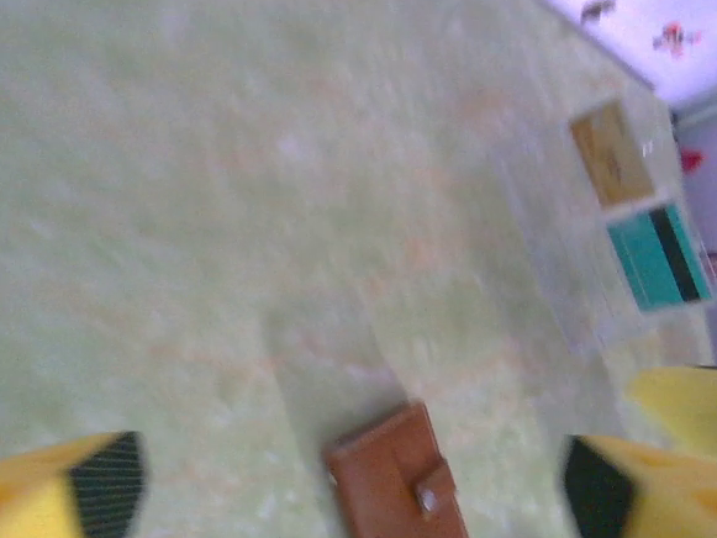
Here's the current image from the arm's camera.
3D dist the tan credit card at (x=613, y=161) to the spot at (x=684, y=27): 37.8 centimeters
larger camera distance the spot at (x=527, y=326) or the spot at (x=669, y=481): The spot at (x=527, y=326)
